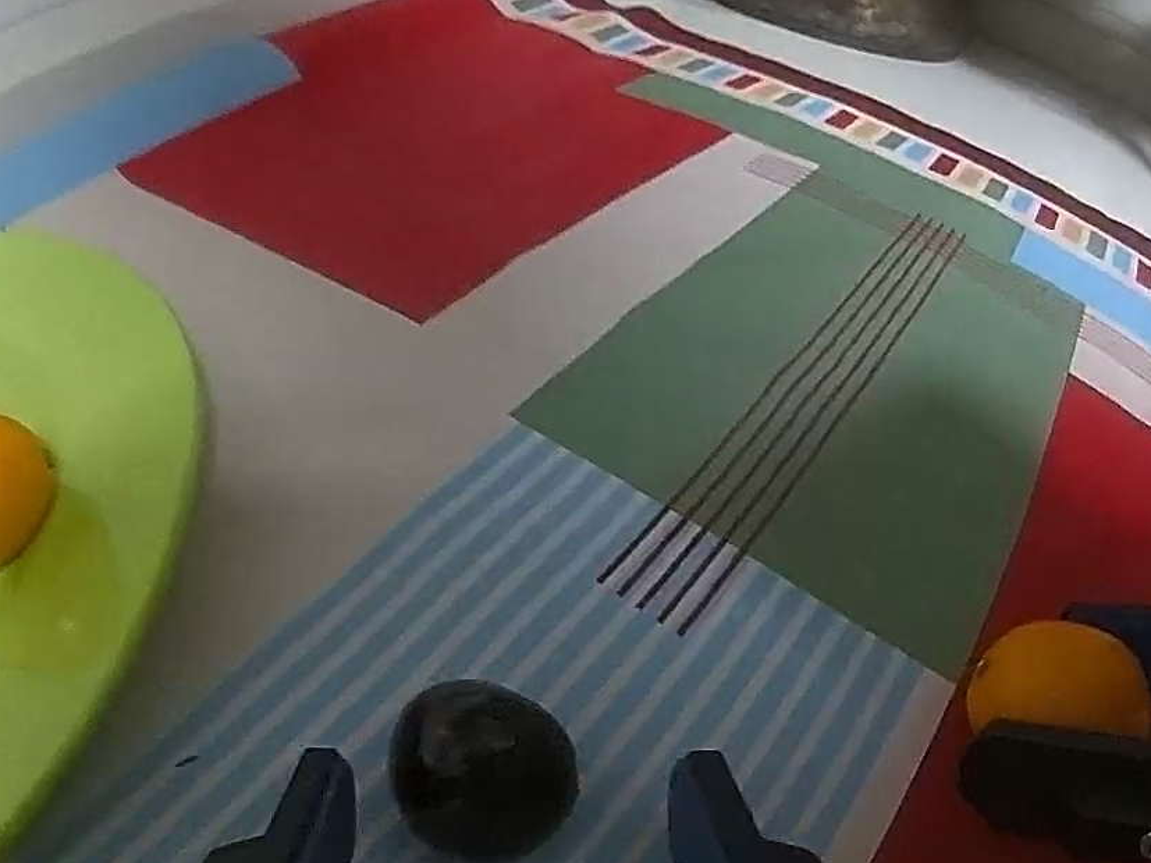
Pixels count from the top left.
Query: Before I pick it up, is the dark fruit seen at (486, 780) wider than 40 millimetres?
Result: no
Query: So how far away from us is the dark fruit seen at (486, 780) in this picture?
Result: ~112 millimetres
